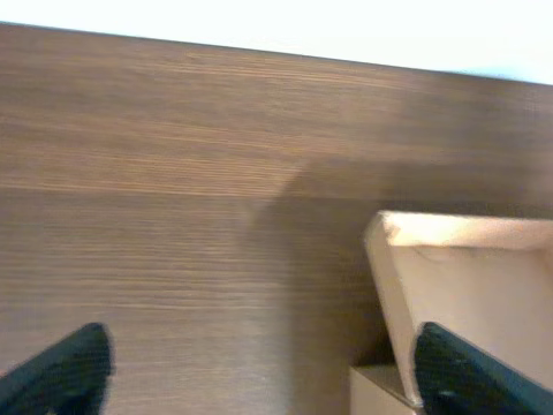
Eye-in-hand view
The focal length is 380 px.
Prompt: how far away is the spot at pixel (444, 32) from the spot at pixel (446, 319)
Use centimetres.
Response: 26.1

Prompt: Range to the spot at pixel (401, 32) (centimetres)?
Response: 35.2

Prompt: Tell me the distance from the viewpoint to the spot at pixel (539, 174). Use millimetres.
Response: 448

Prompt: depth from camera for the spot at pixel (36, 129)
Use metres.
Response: 0.319

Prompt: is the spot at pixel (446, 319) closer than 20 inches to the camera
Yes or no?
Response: Yes.

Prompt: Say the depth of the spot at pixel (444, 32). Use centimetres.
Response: 35.4

